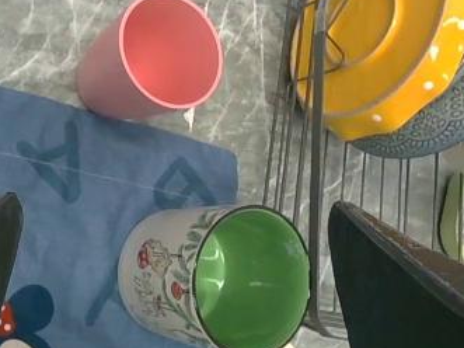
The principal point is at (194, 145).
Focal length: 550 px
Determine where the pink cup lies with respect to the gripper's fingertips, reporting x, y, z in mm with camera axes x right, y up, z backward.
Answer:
(-24, 80, -271)
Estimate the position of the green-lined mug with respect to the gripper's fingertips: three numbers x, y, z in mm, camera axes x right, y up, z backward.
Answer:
(22, -92, -305)
